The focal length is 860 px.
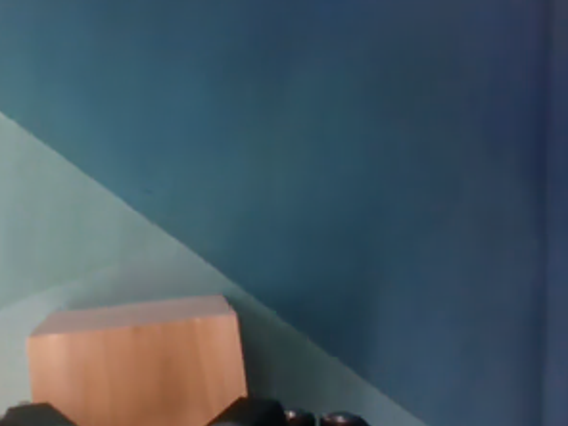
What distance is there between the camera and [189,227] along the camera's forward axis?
0.294 metres

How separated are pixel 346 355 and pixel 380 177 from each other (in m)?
0.062

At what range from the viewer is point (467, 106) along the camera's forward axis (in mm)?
307

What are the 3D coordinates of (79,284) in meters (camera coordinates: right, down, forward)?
(-0.069, 0.025, 0.289)

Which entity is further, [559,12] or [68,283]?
[559,12]

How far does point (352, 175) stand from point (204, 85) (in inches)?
2.33

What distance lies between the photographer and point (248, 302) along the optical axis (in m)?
0.297

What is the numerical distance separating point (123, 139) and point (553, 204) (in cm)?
14.7

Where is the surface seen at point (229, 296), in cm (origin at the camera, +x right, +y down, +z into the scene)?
(-1.9, 2.8, 29.6)

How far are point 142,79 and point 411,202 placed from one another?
0.330ft

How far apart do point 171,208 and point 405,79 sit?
0.091 meters

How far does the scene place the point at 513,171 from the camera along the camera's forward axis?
0.309 metres

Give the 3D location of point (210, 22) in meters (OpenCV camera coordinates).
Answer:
(-0.025, -0.065, 0.294)

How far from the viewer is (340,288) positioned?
0.302 meters

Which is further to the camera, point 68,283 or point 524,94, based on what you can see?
point 524,94

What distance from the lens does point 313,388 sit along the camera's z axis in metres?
0.301

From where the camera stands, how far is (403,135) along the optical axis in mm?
304

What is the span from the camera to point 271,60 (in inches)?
11.70

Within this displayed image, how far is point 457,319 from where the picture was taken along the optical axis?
0.307 meters

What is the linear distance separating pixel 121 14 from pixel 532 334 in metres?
0.177
